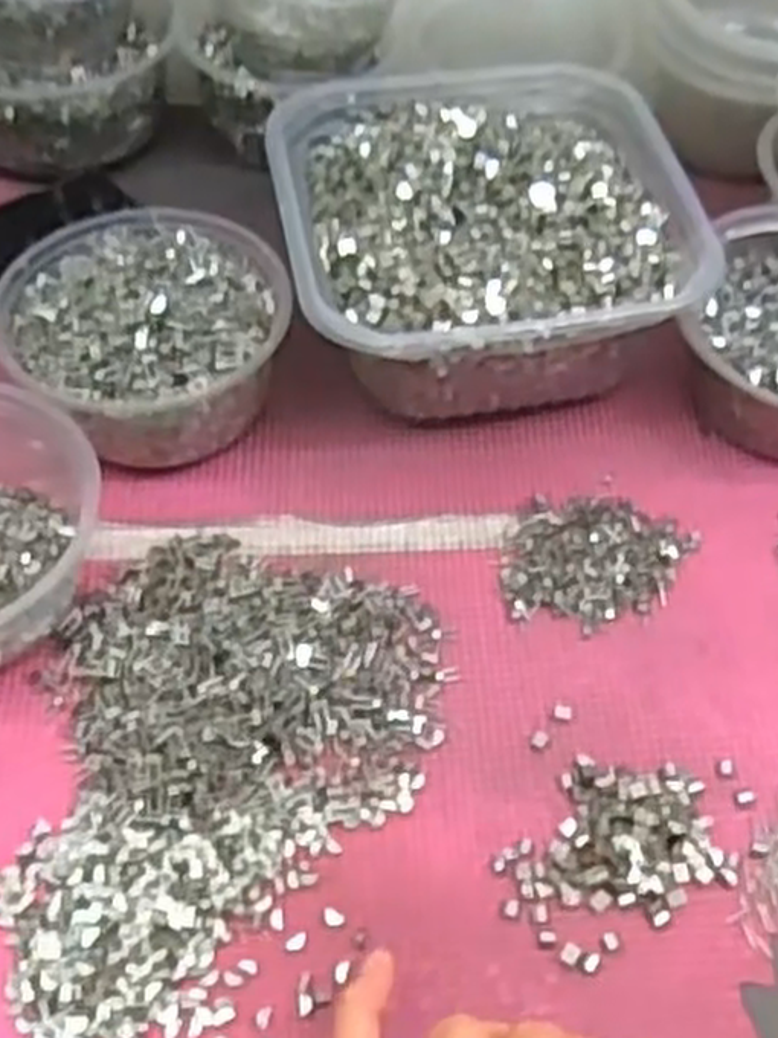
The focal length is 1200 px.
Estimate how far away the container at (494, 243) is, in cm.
54.8
